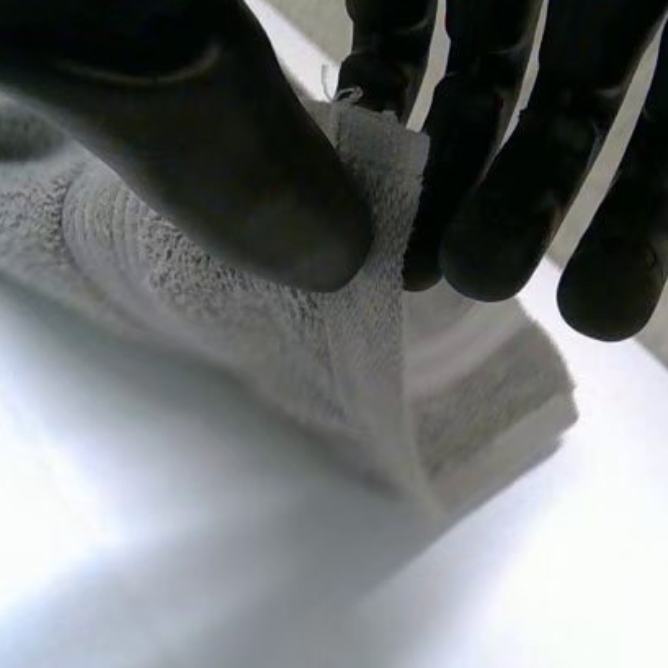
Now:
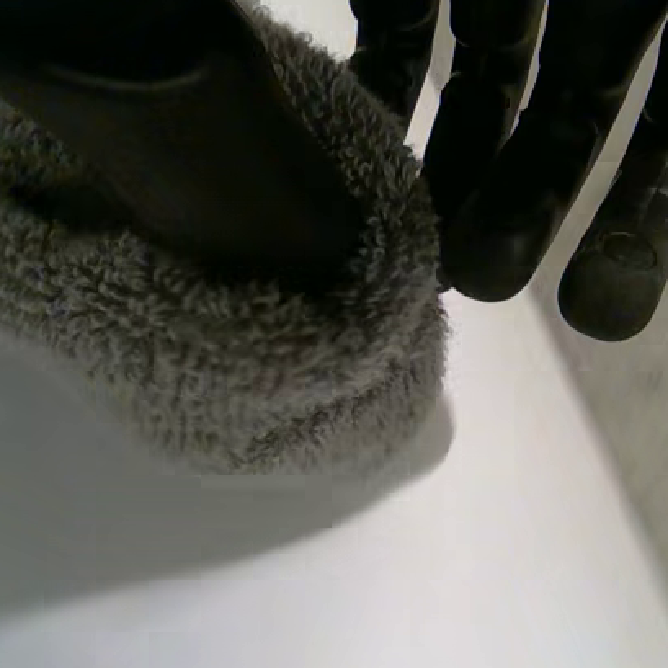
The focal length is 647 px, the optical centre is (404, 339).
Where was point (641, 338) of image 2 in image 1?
hidden
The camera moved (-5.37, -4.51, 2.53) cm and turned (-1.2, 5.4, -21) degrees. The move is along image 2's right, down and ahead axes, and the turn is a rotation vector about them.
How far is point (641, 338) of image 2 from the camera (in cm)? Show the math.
In image 1: hidden, so can't triangulate
Depth by eye ~ 62.6 cm
